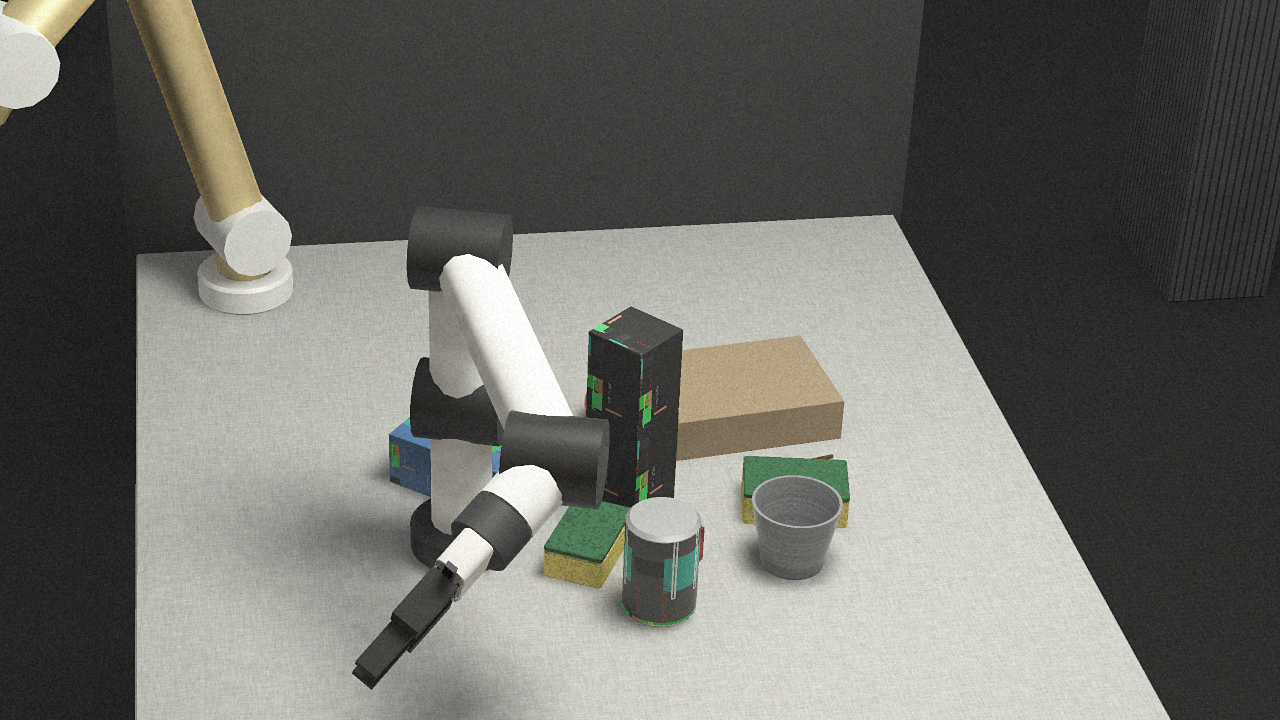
Which is more close to camera, the spot at <526, 44> or the cup @ <795, 524>? -> the cup @ <795, 524>
Which is more close to camera, the box @ <636, 402> or the spot at <398, 97>? -> the box @ <636, 402>
What's the range from the camera to the spot at <40, 27>? -> 8.1 feet
Depth of the spot at <342, 221> from the viewer? -> 9.7 feet
